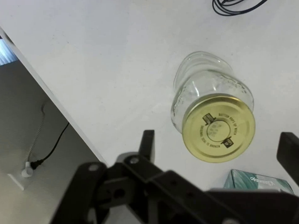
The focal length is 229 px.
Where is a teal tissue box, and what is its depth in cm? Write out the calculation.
Pixel: (254, 181)
Edge pixels: (226, 178), (289, 185)
Size in pixels = sqrt((289 - 226)^2 + (185 - 178)^2) = 63 px
Actual size ≈ 11.7 cm
Distance from the camera = focal length * actual size / size in pixels = 229 * 11.7 / 63 = 42.5 cm
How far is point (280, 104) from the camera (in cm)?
37.9
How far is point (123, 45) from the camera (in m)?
0.348
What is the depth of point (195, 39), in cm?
34.1
